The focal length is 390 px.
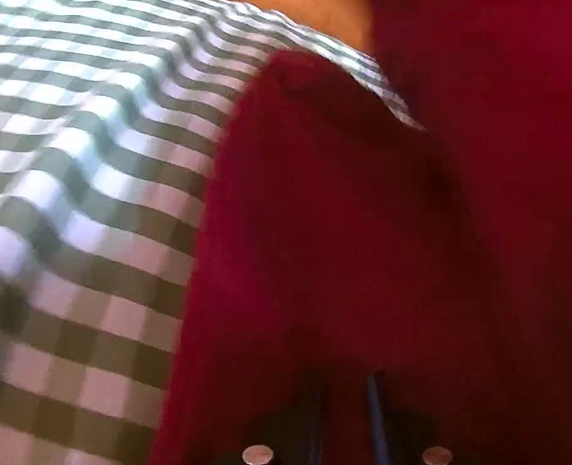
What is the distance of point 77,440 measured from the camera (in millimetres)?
93

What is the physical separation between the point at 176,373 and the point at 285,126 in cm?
12.5

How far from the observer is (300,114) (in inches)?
7.64

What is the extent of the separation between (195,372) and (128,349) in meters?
0.027

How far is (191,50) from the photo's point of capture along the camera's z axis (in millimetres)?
249

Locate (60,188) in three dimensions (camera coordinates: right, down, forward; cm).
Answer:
(-8.8, -2.0, 13.3)

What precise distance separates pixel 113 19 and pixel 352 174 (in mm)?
241

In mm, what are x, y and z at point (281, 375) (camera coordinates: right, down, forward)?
(-2, 46, 119)

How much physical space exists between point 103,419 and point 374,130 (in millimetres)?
180

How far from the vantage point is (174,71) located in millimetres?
226

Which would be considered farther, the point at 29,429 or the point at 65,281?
the point at 65,281

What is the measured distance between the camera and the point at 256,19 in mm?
327

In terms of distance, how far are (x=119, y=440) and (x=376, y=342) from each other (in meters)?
0.093

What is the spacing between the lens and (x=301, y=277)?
0.143m

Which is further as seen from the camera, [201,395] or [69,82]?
[69,82]

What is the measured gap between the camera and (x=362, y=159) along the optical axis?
0.596 ft

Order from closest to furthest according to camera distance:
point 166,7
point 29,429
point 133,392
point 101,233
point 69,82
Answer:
point 29,429
point 133,392
point 101,233
point 69,82
point 166,7

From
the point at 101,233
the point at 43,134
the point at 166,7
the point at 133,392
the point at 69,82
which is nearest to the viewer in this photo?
the point at 133,392

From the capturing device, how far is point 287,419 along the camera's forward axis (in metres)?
0.086

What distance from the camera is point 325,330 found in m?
0.131

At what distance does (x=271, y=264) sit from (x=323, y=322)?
2.9cm

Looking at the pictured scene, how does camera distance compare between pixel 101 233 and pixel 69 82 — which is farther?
pixel 69 82

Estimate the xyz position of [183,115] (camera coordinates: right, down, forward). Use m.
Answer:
(-0.058, -0.066, 0.205)
